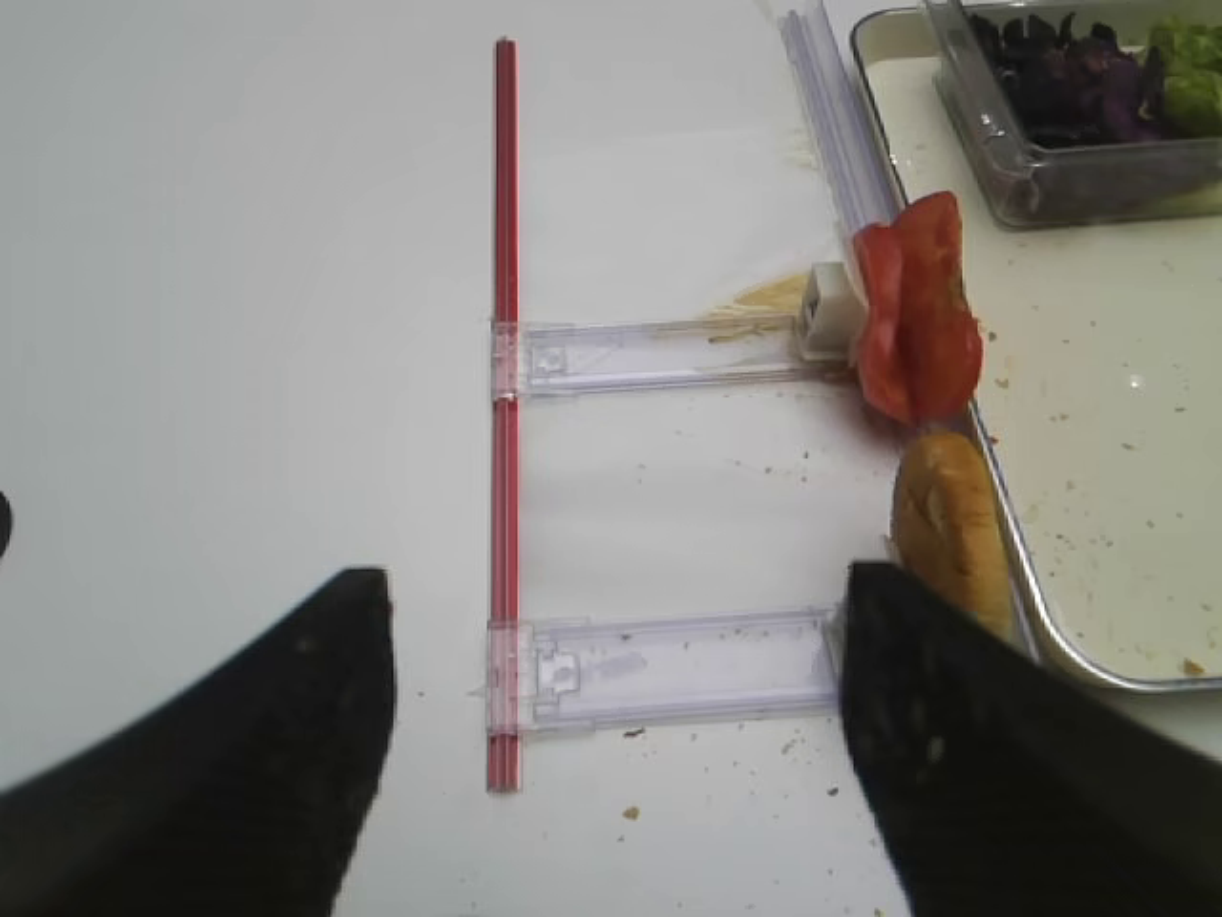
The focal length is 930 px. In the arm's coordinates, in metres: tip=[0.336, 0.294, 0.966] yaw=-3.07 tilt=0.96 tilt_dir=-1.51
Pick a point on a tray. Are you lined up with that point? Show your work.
Tray: pixel (1100, 386)
Going straight down, the gripper lands at: (600, 875)
Error right in the picture ≈ 0.209 m
Error up in the picture ≈ 0.182 m
Picture right, in the arm's axes = (cos(yaw), sin(yaw)) = (cos(-3.07), sin(-3.07)) = (-0.997, -0.072)
Picture up, in the arm's axes = (-sin(yaw), cos(yaw)) = (0.072, -0.997)
Move = error right * picture right + error up * picture up = 0.209 * (-0.997, -0.072) + 0.182 * (0.072, -0.997) = (-0.195, -0.197) m
New position = tip + move = (0.336, 0.294) + (-0.195, -0.197) = (0.141, 0.097) m
Length of the move = sqrt((-0.195)^2 + (-0.197)^2) = 0.277 m
Lined up (within 0.02 m)? 0.277 >= 0.02, so no
